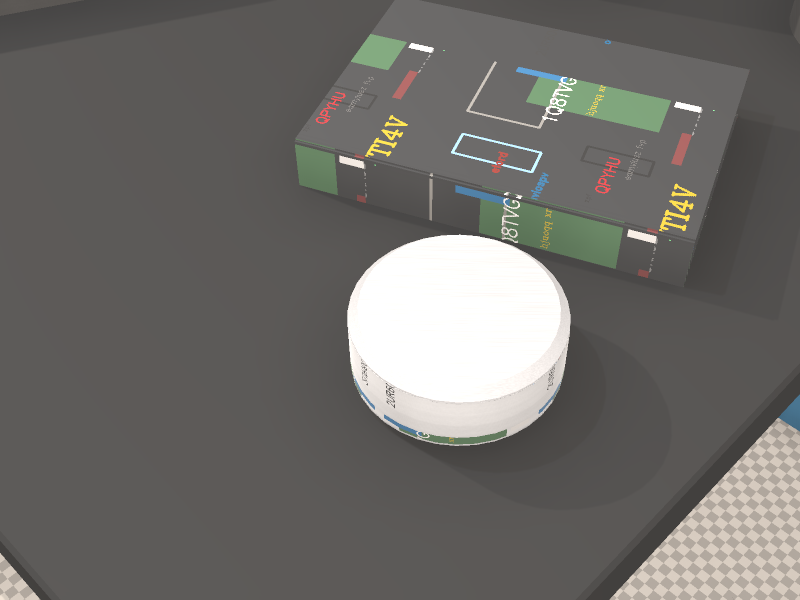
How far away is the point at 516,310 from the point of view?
0.417 metres

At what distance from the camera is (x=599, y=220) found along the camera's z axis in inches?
18.18

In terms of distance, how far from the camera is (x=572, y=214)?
465mm

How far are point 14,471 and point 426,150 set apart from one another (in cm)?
21.8

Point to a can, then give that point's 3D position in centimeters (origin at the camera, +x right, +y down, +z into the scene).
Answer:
[458,339], at (2.2, 1.5, 40.8)

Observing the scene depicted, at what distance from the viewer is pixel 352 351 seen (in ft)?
1.372

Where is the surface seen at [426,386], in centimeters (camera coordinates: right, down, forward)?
(0.9, 3.1, 39.5)

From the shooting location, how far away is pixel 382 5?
0.618 metres

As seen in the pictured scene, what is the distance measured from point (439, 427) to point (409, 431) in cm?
1.4

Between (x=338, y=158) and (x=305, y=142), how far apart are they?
0.017 metres

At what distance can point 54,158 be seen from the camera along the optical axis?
534 millimetres

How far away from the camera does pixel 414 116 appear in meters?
0.507

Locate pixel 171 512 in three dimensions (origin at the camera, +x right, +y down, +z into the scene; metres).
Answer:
(-0.083, 0.077, 0.401)

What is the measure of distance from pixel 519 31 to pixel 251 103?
140mm

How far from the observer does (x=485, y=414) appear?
15.75 inches

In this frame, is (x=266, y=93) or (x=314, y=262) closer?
(x=314, y=262)

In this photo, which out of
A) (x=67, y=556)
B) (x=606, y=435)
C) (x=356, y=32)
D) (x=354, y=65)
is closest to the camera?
(x=67, y=556)

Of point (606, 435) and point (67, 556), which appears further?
point (606, 435)
